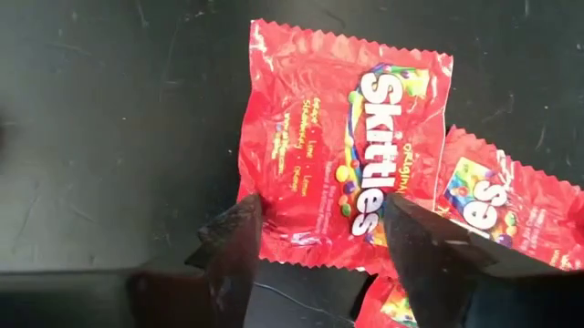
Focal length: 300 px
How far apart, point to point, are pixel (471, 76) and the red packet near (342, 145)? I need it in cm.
around 5.2 cm

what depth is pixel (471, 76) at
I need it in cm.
around 10.4 cm

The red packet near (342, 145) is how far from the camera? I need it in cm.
around 10.0 cm

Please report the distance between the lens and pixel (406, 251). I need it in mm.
around 87 mm

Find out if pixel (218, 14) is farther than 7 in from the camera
no

